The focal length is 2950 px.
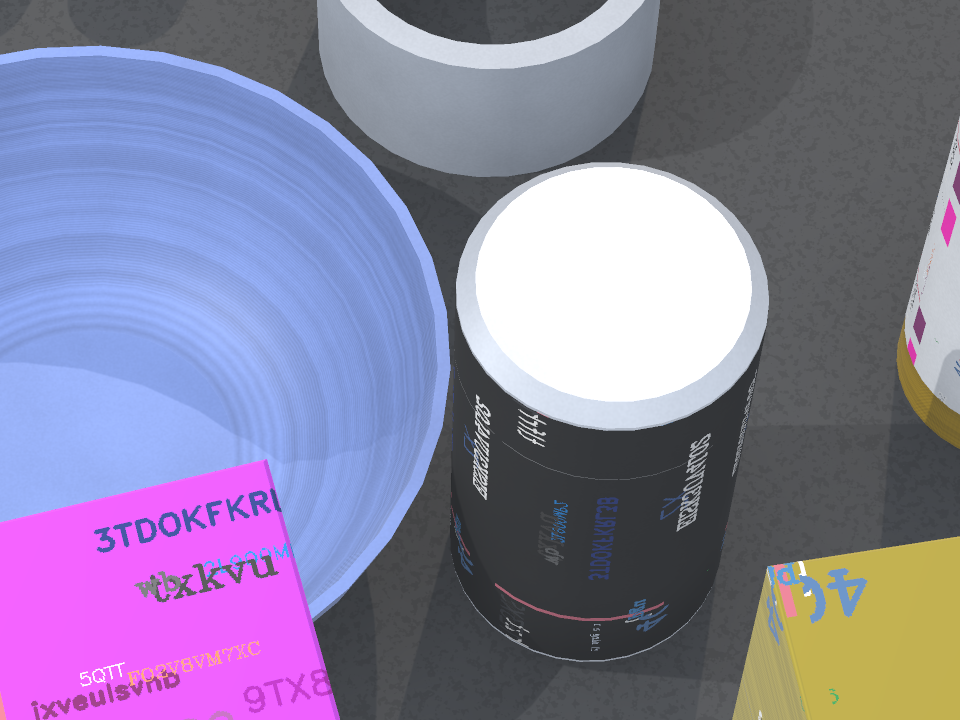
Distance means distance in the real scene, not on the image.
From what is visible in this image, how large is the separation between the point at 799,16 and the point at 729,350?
220 millimetres

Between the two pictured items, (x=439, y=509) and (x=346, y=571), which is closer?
(x=346, y=571)

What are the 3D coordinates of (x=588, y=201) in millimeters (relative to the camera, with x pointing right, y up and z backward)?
(23, 34, -628)

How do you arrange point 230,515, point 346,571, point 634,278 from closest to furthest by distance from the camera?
point 230,515, point 634,278, point 346,571

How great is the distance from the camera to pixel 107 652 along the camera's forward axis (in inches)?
18.68

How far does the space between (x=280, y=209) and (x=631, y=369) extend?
0.521ft

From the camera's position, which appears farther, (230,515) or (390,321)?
(390,321)

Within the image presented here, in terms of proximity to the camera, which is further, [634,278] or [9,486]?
[9,486]

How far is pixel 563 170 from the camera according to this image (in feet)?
2.08

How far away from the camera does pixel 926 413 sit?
2.425 ft

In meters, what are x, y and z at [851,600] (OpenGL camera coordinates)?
(0.065, -0.042, -0.518)

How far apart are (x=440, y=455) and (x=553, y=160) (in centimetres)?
9.2

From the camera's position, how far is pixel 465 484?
2.187 feet

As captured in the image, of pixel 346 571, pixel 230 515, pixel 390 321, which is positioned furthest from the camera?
pixel 390 321

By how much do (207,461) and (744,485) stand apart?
0.13m

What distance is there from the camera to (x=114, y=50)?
73.1 centimetres

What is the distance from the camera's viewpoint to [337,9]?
0.75 meters

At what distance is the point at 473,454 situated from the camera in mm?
649

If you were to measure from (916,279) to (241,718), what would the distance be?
0.30 m

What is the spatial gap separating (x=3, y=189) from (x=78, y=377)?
0.170 feet

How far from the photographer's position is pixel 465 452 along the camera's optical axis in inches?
25.78

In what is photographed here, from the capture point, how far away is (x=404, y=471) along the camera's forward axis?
2.252ft

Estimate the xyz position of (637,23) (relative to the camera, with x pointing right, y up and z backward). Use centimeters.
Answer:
(4.0, 8.6, -75.3)
